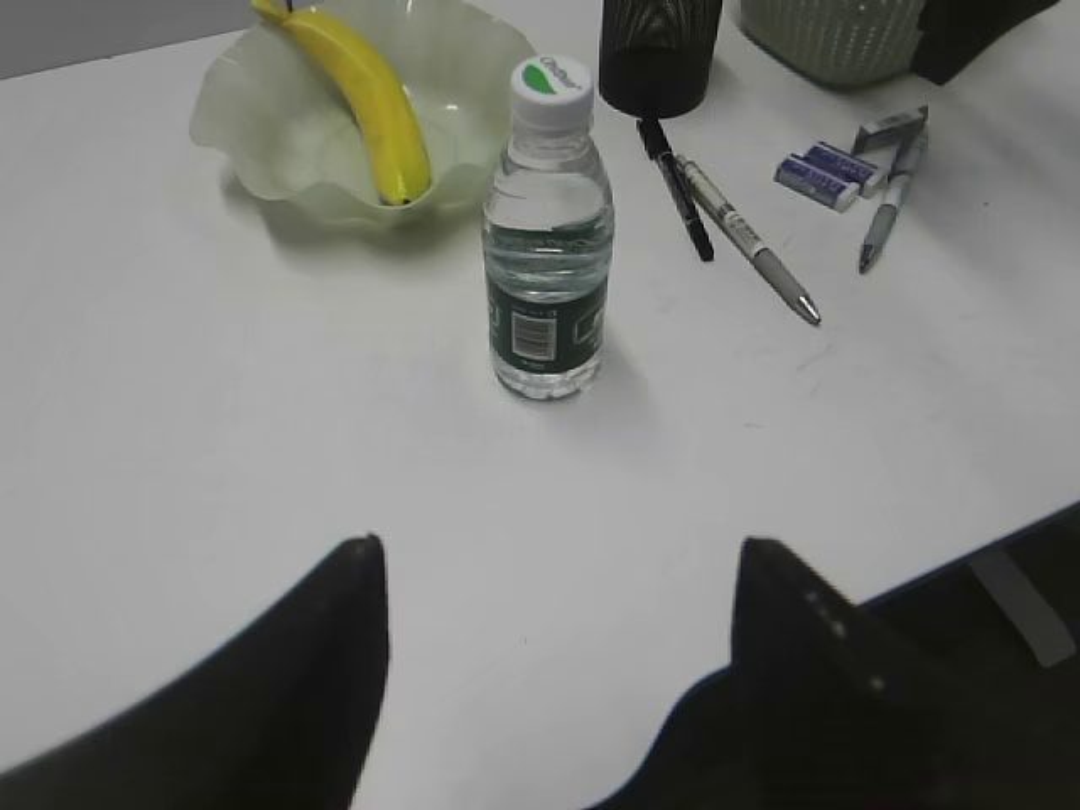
Before I do anything, I need to know how wide the upright ribbed bottle near (545,253) is. Roughly is fine.
56 mm
